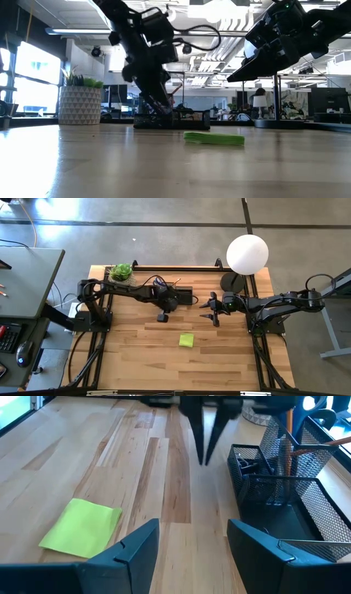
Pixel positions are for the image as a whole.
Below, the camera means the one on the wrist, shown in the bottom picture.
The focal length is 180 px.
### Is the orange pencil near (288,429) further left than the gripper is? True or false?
False.

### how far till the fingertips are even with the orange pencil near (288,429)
I'd say 17.4 cm.

